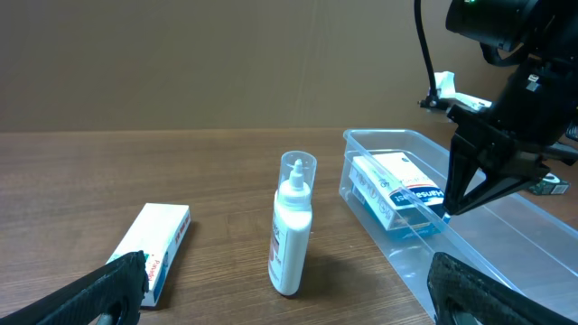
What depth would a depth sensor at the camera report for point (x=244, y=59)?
It's roughly 0.566 m from the lens.
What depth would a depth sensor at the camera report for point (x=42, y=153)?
It's roughly 0.458 m from the lens.
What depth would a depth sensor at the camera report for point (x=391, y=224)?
It's roughly 0.327 m from the lens.
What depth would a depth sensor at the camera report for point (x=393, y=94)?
It's roughly 0.719 m from the lens.
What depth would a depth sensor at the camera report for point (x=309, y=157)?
It's roughly 0.249 m from the lens.
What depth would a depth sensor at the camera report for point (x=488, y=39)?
It's roughly 0.244 m from the lens.
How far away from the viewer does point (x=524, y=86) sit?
The depth is 0.228 m.
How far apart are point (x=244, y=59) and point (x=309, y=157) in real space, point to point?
Close to 0.387 m.
